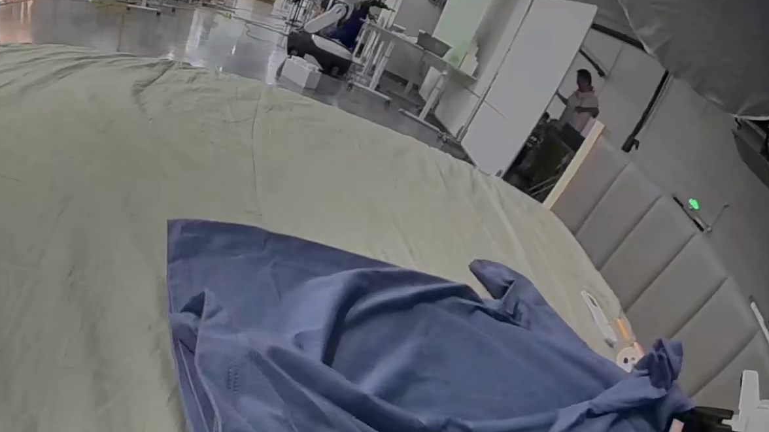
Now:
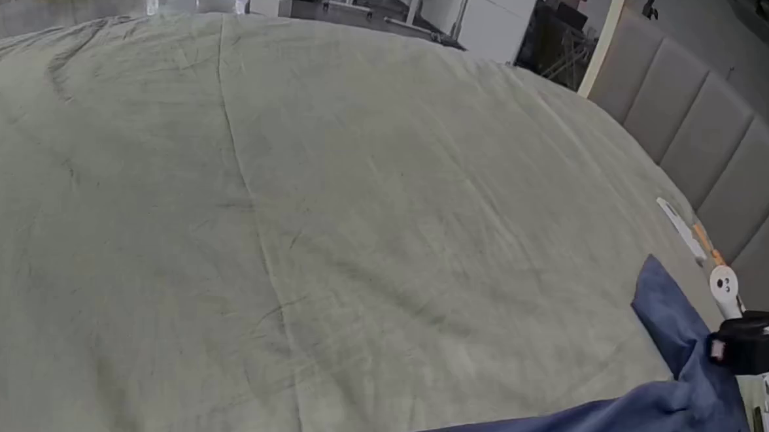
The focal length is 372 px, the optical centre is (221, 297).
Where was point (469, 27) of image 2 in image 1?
[473, 132]
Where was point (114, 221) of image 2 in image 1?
[182, 202]
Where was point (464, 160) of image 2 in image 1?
[402, 225]
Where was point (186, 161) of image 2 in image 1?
[226, 183]
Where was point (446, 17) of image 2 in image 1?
[456, 119]
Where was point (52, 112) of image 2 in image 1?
[138, 125]
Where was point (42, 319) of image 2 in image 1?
[138, 237]
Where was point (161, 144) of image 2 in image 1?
[212, 169]
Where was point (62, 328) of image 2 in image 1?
[150, 244]
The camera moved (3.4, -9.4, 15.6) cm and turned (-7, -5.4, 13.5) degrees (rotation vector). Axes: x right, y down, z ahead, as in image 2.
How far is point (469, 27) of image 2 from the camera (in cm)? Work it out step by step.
Same point in image 1: (473, 132)
Lens distortion: too large to triangulate
Depth by eye ≈ 207.8 cm
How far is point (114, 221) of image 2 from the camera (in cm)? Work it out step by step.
Same point in image 1: (182, 202)
Lens distortion: small
Corrected for the turn = (182, 202) rotated by (7, 5.4, -13.5) degrees = (189, 161)
Shift in x = 189 − 114 = 75 px
Pixels from centre = 189 − 221 = -32 px
Depth = (focal length × move right − pixels from centre × move ahead) ÷ shift = (372 × 3.4 − (-32) × 15.6) ÷ 75 = (1264.8 − (-499.2)) ÷ 75 = 1764 ÷ 75 = 23.5 cm
